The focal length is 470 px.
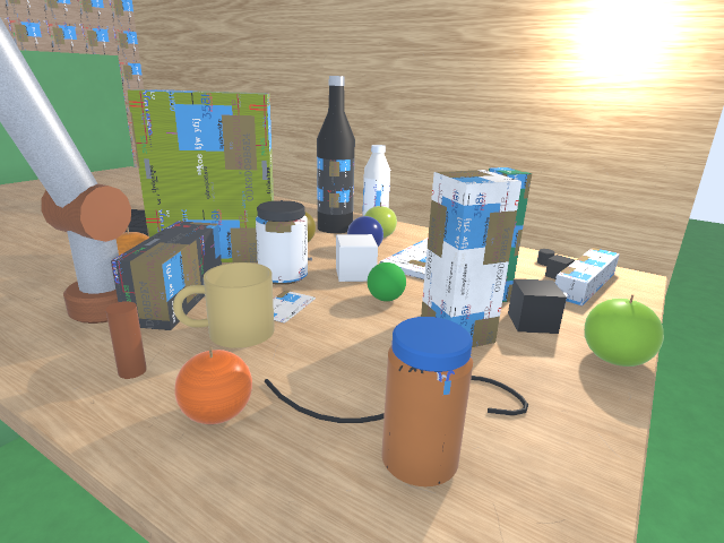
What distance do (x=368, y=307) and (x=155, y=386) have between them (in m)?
0.30

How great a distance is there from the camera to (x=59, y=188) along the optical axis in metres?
0.54

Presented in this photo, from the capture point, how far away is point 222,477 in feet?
1.25

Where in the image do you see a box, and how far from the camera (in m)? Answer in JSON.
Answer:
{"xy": [470, 249], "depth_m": 0.523}

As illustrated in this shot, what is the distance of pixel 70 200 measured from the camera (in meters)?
0.55

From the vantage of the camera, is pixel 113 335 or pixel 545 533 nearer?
pixel 545 533

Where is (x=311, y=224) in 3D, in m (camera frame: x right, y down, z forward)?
(-0.093, -0.087, 0.879)

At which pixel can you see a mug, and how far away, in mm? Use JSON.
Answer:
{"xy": [233, 307], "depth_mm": 541}

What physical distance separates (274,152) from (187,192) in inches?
24.57

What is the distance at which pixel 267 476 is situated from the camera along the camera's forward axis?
384mm

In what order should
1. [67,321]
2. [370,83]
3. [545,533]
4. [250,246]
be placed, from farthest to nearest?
[370,83] > [250,246] > [67,321] > [545,533]

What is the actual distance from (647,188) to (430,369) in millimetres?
759

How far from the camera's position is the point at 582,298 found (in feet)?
2.28

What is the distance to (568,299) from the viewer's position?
0.71 meters

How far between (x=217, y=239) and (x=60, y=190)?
0.727ft

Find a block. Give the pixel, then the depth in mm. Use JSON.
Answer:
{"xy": [557, 265], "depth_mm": 782}

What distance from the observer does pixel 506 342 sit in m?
0.59

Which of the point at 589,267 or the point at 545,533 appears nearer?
the point at 545,533

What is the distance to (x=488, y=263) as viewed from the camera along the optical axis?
540mm

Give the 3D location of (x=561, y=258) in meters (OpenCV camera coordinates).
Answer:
(0.334, -0.022, 0.794)
